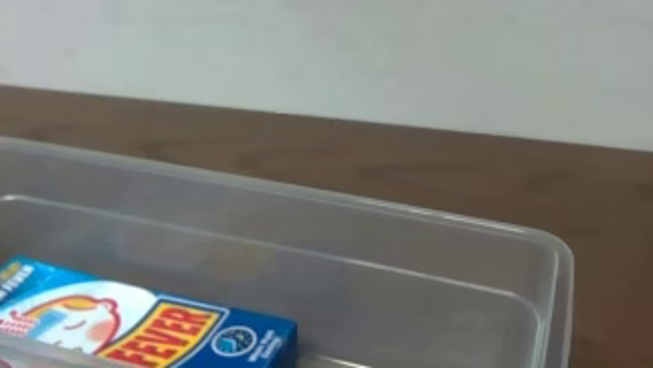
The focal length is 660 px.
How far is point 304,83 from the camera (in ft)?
2.076

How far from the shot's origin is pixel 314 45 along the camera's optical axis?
0.611 m

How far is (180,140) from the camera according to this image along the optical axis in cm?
60.2

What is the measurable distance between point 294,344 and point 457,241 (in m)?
0.101

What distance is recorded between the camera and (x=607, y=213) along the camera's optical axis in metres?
0.479

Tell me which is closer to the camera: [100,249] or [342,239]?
[342,239]

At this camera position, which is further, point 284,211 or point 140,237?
point 140,237

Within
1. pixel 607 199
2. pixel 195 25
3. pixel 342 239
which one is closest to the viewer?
pixel 342 239

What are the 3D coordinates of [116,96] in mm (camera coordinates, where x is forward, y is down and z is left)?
(700, -89, 211)

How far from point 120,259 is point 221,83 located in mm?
324

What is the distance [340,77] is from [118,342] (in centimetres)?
36.4

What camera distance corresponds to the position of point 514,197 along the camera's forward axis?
0.503 m

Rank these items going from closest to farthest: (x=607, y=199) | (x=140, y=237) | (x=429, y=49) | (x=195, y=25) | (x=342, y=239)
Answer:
(x=342, y=239), (x=140, y=237), (x=607, y=199), (x=429, y=49), (x=195, y=25)

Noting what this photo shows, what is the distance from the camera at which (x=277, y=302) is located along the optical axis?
13.45 inches

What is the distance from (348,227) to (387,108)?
326 millimetres

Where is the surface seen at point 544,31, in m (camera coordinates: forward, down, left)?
(0.544, -0.129, -0.185)

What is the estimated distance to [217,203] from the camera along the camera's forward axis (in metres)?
0.330

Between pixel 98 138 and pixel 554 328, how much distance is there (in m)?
0.481

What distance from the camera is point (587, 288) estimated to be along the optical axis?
40.1 centimetres

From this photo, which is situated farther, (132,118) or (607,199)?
(132,118)

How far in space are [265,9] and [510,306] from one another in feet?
1.338

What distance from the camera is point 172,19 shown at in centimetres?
64.3

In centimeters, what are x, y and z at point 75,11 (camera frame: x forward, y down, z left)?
(66.9, -16.6, 23.9)
